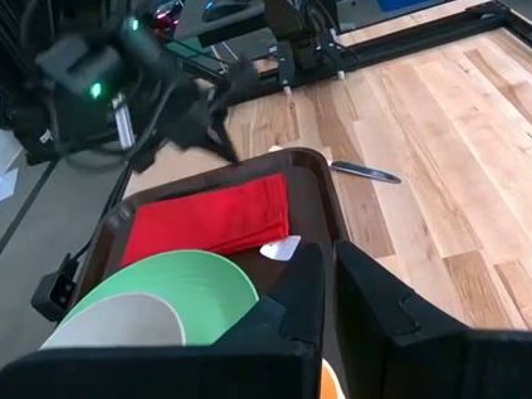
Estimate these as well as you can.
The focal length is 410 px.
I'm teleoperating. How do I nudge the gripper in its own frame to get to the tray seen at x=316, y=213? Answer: 0.027 m right, 0.162 m down, 0.383 m forward
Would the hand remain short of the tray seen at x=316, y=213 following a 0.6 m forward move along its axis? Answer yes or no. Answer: no
